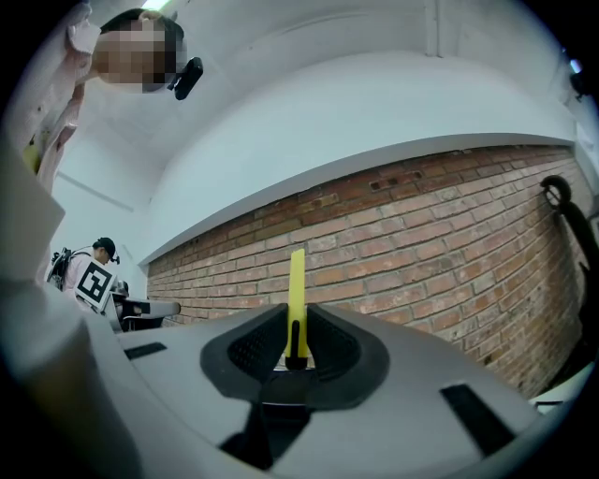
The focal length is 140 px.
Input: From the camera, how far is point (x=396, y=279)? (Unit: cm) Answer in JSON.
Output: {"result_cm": 38.6}
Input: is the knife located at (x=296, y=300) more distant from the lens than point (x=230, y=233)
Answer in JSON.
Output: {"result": false}
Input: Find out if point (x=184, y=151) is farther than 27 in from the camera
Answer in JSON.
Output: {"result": true}
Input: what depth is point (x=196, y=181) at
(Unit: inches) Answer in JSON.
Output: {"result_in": 32.4}
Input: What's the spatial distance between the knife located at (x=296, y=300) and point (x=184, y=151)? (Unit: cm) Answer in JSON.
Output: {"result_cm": 222.0}
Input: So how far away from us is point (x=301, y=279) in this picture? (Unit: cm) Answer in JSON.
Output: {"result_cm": 12.1}
